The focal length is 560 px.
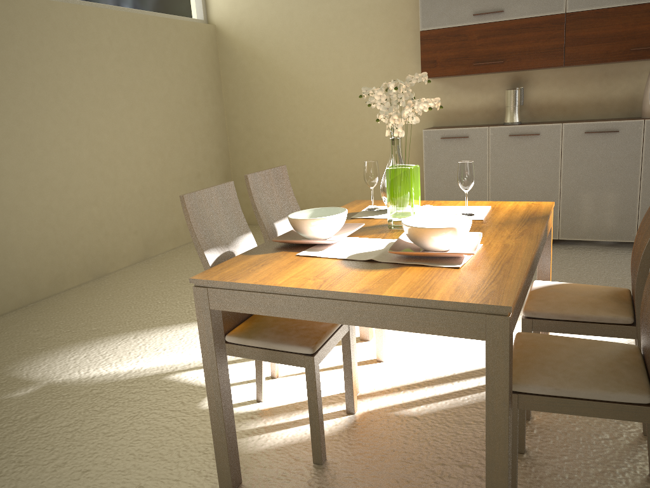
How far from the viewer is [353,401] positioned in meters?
2.41

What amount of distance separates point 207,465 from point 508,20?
13.3ft

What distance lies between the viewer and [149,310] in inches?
154

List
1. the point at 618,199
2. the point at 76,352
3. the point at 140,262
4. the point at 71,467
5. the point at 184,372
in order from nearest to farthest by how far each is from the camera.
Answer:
the point at 71,467 < the point at 184,372 < the point at 76,352 < the point at 618,199 < the point at 140,262

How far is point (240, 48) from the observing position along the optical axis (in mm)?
6018

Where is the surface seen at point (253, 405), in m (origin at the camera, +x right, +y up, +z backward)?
(-0.32, -0.73, -2.56)

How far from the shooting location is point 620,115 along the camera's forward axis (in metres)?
4.65

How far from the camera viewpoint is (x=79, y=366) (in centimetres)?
309

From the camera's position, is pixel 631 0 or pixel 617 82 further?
pixel 617 82

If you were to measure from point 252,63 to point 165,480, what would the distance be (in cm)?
481

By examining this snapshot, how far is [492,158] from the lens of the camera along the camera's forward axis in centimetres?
485

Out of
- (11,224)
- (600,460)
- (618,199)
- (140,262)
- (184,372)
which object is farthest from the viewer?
(140,262)

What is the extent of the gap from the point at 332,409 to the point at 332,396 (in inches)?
4.4

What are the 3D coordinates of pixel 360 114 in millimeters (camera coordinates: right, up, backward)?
(358, 1296, -5618)

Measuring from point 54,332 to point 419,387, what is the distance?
95.1 inches

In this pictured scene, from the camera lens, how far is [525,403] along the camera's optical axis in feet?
5.44

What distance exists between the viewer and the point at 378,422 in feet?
7.73

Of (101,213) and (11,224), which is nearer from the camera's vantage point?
(11,224)

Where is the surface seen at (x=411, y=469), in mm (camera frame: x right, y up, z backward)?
(312, -817, -2044)

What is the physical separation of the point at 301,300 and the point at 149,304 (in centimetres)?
268

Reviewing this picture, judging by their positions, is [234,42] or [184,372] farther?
[234,42]

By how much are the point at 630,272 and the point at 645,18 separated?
1.88 metres

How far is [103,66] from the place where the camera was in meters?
4.74
